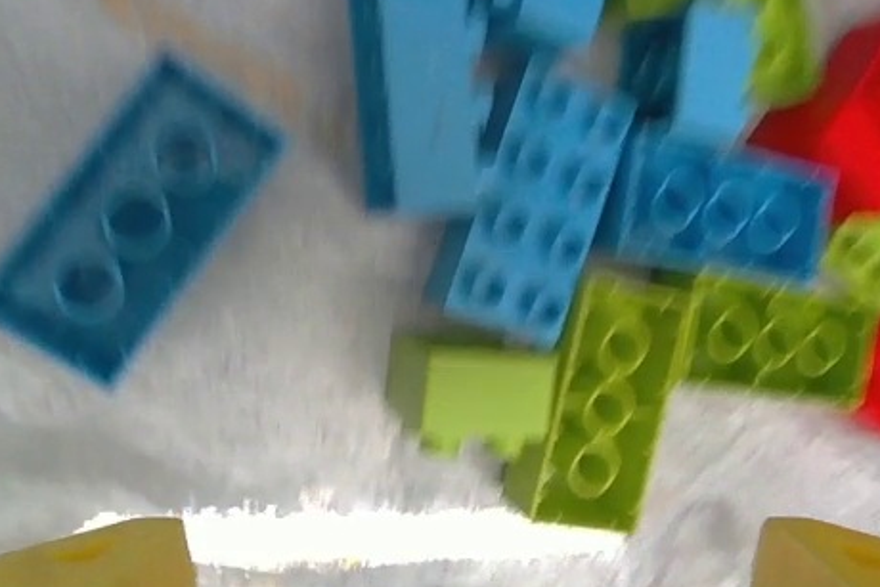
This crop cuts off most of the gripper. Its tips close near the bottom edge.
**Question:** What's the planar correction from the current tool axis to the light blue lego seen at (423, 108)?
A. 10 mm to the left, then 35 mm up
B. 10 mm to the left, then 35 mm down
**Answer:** A.

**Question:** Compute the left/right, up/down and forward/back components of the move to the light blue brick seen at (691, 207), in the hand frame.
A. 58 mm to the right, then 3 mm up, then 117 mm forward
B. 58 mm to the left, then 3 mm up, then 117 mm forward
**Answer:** A.

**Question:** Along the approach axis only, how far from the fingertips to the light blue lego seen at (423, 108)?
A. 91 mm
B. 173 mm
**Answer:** A.

